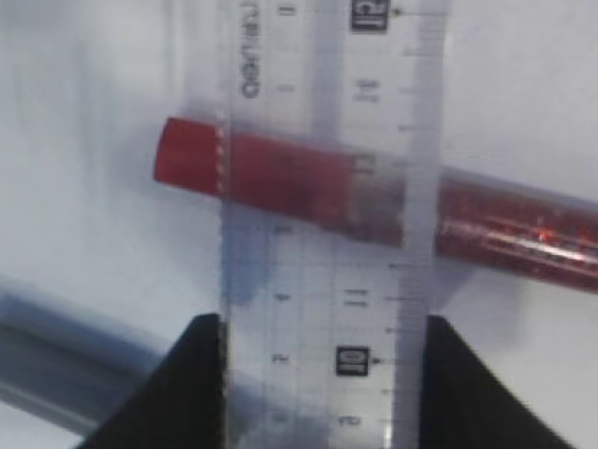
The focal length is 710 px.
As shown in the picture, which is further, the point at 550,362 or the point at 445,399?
the point at 550,362

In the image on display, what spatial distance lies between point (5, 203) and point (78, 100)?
0.025 metres

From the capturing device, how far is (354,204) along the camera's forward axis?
118mm

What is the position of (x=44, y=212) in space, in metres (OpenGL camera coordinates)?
(-0.047, 0.002, -0.133)

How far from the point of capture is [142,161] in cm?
12.9

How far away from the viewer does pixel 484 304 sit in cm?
13.5

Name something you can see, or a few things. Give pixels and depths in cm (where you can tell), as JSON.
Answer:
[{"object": "clear ruler", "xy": [326, 217]}, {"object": "red glue pen", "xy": [597, 245], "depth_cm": 12.0}]

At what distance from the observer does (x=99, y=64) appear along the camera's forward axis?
12.3cm

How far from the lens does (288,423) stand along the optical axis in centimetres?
12.2

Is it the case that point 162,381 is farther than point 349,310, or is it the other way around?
point 349,310

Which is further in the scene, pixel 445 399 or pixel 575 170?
pixel 575 170

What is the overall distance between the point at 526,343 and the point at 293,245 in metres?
0.052

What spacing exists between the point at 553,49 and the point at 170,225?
2.93 inches

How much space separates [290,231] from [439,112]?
0.032 m

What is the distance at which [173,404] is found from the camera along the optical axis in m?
0.091

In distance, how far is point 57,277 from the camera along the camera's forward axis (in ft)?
0.450

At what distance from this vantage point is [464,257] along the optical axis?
12.3 centimetres

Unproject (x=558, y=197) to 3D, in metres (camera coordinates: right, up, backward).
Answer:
(0.046, 0.005, -0.127)
